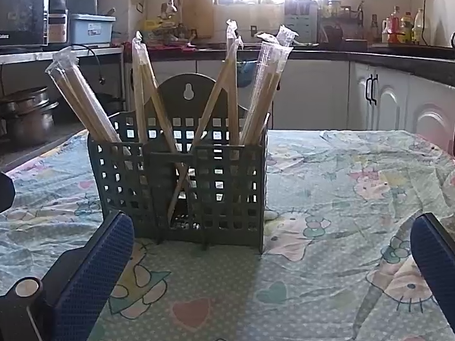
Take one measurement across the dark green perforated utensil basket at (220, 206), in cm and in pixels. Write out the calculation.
True size ≈ 17.4 cm
Edge pixels: (172, 240), (181, 74)
Size in pixels = √((181 − 172)² + (240 − 74)²) = 166 px
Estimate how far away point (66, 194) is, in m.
0.406
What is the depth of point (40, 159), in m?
0.534
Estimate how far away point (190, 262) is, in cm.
29.0
